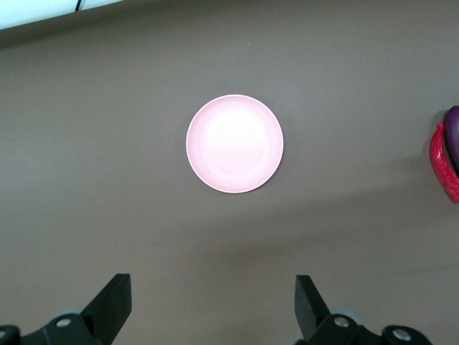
Query: What would you say the width of the pink plate @ (234, 139) is? Use a full sentence.
Result: In reality, the pink plate @ (234, 139) is 19.5 centimetres wide.
Query: I need the actual distance from the pink plate @ (234, 139) to the red chili pepper @ (445, 172), not the on-screen one. Use a full sentence.
Result: The red chili pepper @ (445, 172) lies at a distance from the pink plate @ (234, 139) of about 41.5 centimetres.
